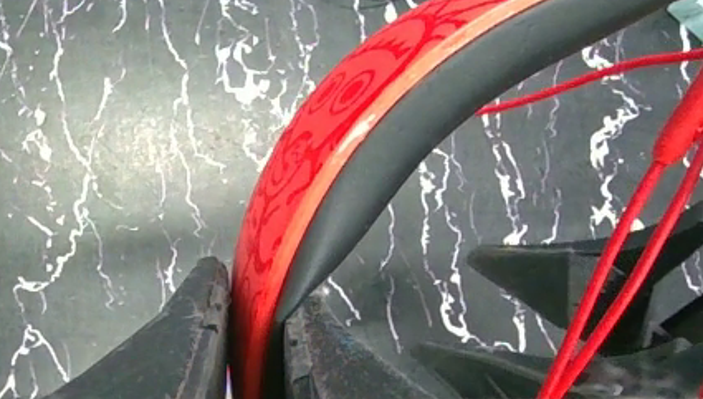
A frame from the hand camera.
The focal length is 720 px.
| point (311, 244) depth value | 111 mm |
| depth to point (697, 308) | 329 mm |
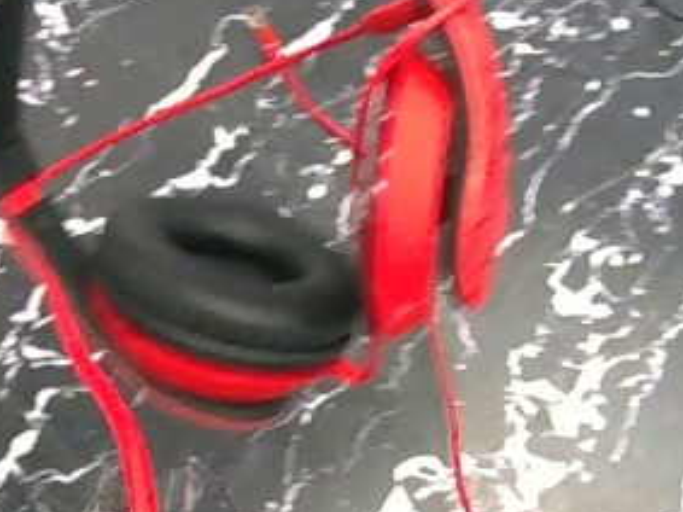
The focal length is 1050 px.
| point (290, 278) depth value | 339 mm |
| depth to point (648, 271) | 515 mm |
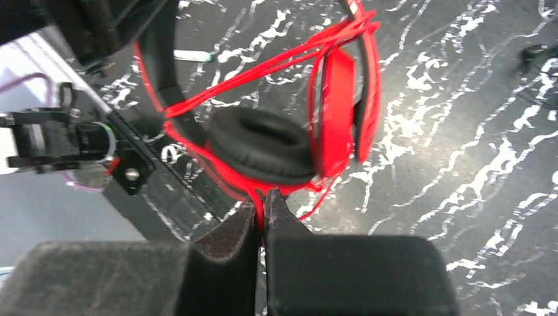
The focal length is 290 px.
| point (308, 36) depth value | 369 mm |
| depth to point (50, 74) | 500 mm |
